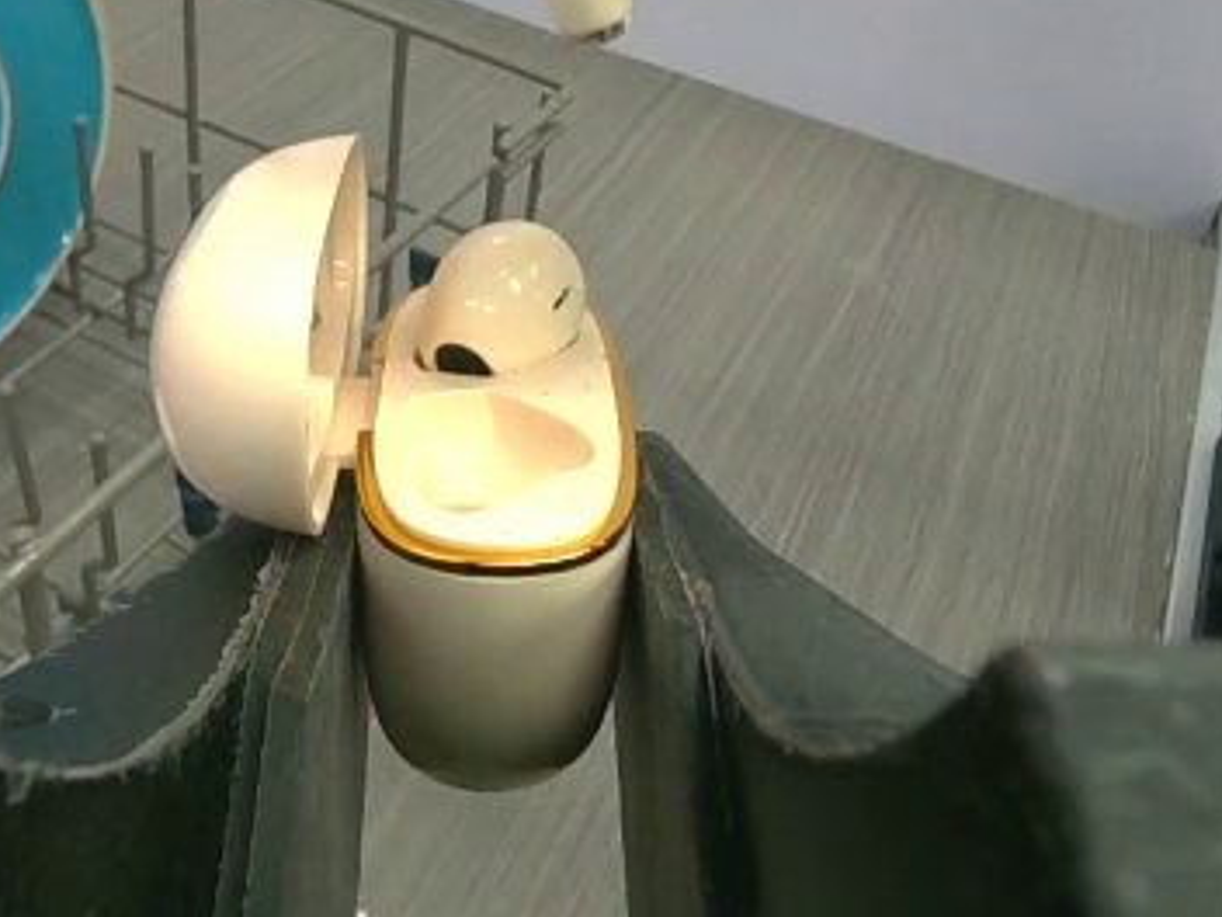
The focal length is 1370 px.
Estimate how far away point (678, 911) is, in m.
0.079
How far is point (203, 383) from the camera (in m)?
0.097
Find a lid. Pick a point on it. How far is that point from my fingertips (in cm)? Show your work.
Where the fingertips would meet: pixel (493, 460), depth: about 14.9 cm
Lid: pixel (262, 303), depth: about 9.8 cm
Forward = object depth - fingertip depth = 9.8 - 14.9 = -5.1 cm
Right of the fingertips: about -1.5 cm
Down from the fingertips: about -1.7 cm
Total distance = sqrt(forward^2 + right^2 + down^2) = sqrt((-5.1)^2 + (-1.5)^2 + (-1.7)^2) = 5.6 cm
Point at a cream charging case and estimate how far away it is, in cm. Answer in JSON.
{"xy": [494, 477], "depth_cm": 10.6}
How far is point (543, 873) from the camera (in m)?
0.382
